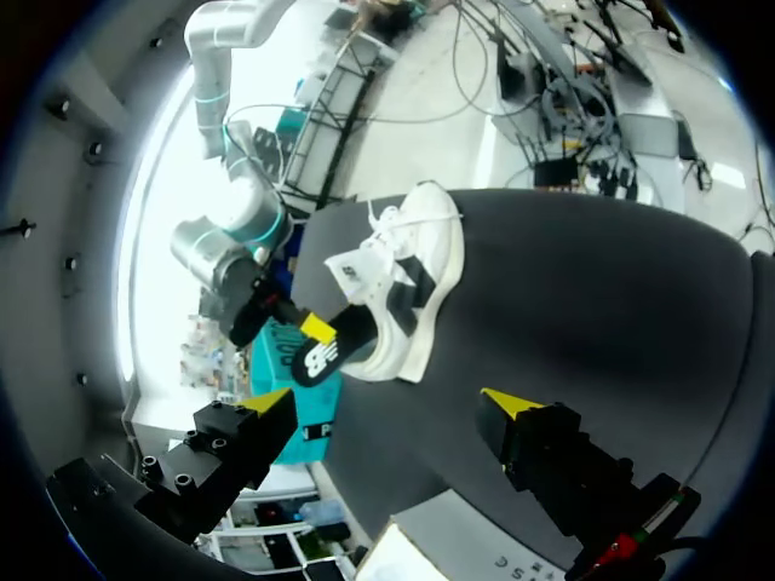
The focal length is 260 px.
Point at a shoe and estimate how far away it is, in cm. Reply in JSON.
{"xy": [405, 269], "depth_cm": 31.5}
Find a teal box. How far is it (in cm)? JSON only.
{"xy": [275, 345], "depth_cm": 58.8}
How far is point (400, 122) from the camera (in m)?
2.014
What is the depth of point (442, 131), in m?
1.528
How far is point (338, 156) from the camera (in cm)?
298.5
